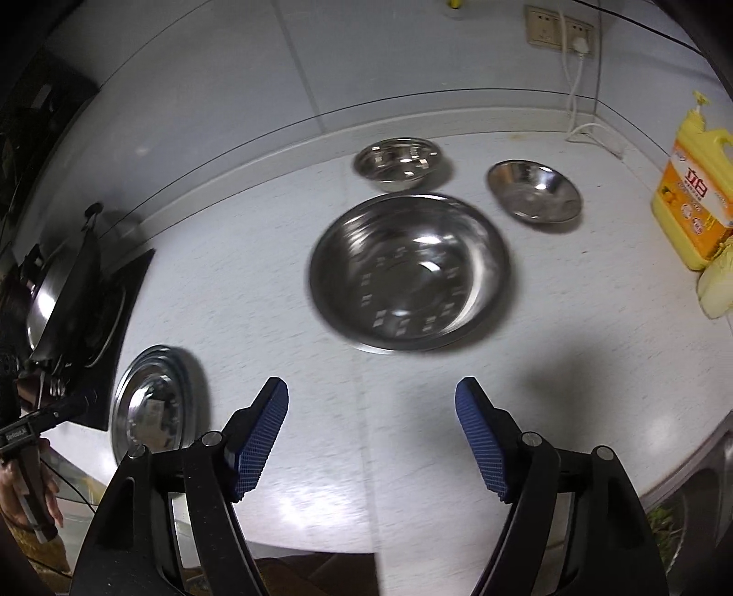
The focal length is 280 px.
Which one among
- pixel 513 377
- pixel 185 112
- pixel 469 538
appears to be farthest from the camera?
pixel 185 112

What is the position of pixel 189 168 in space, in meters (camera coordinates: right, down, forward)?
(-0.312, -0.248, 0.381)

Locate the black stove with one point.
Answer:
(110, 330)

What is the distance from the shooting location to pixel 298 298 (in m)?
0.296

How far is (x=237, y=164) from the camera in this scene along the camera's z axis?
1.316 ft

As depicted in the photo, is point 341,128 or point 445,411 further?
point 341,128

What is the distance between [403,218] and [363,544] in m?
0.314

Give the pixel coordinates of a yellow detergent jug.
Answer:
(697,192)

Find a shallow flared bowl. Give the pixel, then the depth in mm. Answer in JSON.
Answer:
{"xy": [534, 190], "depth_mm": 303}

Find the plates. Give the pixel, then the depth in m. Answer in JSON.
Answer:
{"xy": [156, 404], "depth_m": 0.261}

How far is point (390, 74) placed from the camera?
31.9 cm

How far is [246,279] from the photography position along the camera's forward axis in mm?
327

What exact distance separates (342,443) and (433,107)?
48.6cm

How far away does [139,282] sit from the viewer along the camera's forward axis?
39.3cm

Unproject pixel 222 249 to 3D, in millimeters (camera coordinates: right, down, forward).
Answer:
(-212, -89, 370)

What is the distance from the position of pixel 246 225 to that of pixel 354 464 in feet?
1.157

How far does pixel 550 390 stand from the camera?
7.79 inches

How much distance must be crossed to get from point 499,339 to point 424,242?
12.7 centimetres

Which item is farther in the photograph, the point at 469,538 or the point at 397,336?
the point at 397,336

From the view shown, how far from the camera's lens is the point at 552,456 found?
0.200 feet

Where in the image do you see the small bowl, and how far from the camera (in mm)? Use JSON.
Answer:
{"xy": [399, 162], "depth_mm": 367}

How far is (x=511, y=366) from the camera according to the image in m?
0.218

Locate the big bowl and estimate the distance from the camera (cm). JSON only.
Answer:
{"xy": [408, 275], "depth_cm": 27.9}
